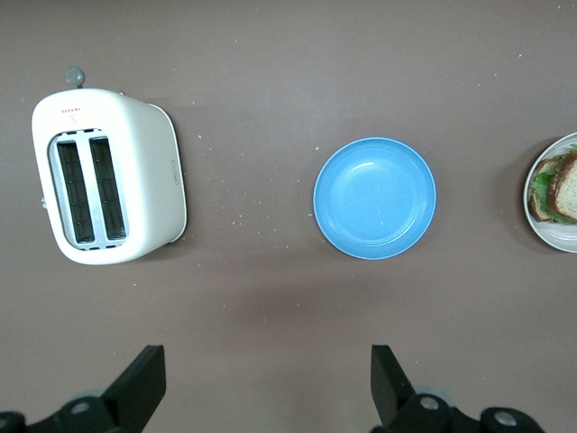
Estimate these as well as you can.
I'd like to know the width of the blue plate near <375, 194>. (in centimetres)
20
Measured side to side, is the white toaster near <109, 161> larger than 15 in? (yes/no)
no
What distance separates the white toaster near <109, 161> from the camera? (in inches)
18
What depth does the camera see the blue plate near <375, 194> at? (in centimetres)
58
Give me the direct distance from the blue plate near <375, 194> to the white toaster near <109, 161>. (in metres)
0.40
